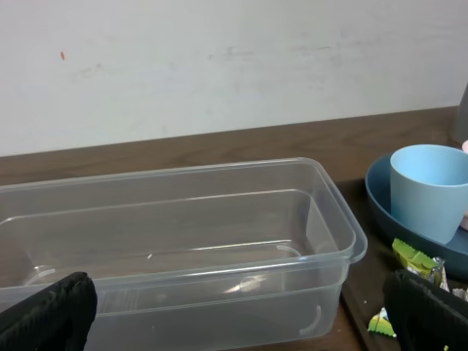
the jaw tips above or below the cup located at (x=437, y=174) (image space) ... below
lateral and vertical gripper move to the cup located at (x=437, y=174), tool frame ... right 206 mm, down 68 mm
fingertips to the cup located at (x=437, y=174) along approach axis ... 221 mm
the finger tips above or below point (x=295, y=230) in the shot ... below
